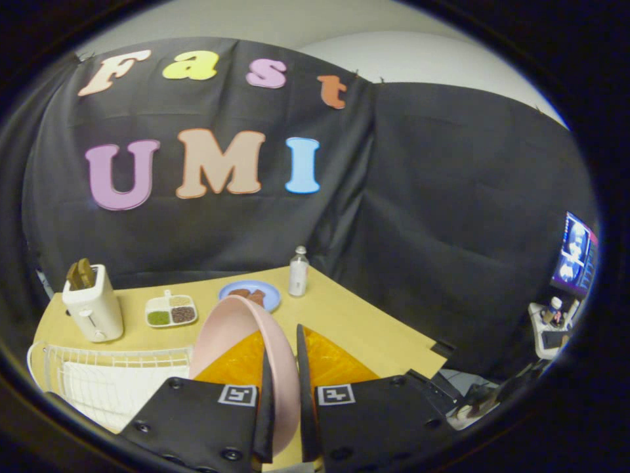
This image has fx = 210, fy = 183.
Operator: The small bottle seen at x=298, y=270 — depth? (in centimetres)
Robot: 70 centimetres.
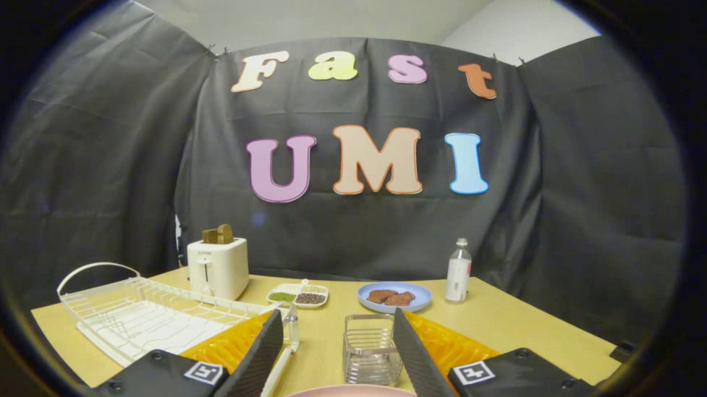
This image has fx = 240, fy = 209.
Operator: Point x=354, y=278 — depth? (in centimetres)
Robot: 90 centimetres.
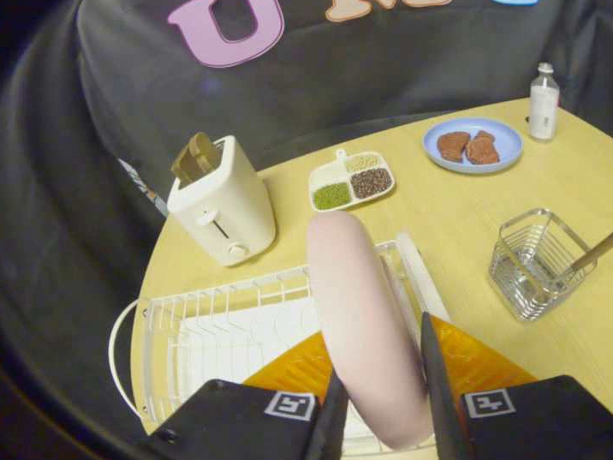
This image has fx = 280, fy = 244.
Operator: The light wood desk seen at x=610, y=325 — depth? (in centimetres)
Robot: 16 centimetres.
